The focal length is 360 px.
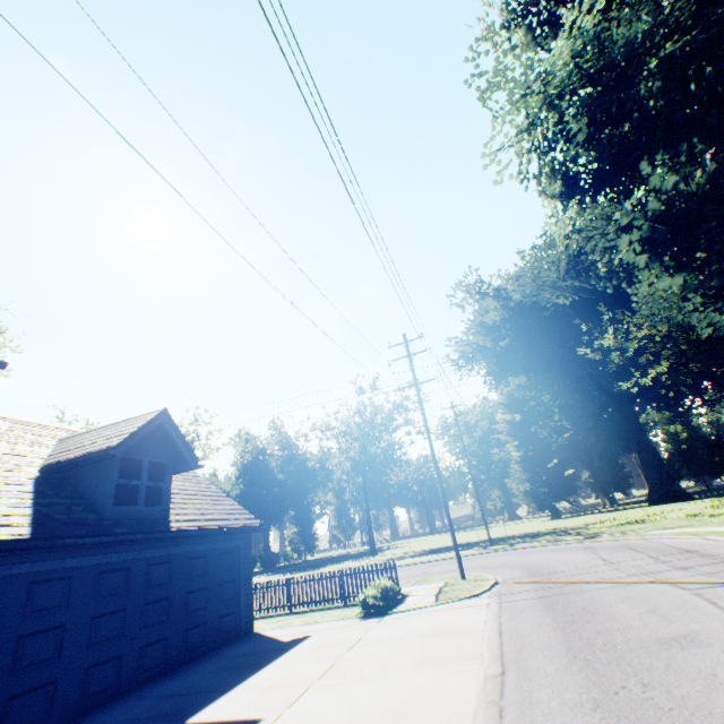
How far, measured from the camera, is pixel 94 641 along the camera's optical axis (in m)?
8.14

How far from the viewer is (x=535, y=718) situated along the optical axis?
4.53m

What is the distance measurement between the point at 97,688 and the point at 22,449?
6.62m

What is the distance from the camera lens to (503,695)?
5.24m

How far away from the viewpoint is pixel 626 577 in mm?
10883

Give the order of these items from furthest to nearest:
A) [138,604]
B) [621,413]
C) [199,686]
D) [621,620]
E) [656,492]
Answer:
[621,413] > [656,492] > [138,604] > [199,686] > [621,620]

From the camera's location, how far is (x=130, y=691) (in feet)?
28.1

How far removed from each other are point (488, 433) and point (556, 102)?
68810 mm

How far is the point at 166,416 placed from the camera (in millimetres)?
11430

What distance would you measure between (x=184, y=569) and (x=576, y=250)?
28301 millimetres

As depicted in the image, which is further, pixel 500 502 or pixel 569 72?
pixel 500 502

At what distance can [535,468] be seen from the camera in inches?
2281

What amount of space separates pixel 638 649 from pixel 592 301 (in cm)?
4162

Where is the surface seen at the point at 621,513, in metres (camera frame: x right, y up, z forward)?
(28.78, -16.74, 40.12)

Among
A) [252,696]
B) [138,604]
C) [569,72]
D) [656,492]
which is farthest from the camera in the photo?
[656,492]

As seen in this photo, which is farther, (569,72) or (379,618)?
(569,72)

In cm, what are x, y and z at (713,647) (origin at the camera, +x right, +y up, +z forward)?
(541, -440, 558)

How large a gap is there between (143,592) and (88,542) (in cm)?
243

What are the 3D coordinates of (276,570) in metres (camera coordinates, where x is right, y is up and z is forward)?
(-11.61, -28.36, 49.19)

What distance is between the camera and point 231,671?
8.73 metres

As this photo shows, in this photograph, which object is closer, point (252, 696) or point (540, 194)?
point (252, 696)

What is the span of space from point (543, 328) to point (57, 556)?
4639 cm

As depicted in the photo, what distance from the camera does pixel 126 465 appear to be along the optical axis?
10.4 metres
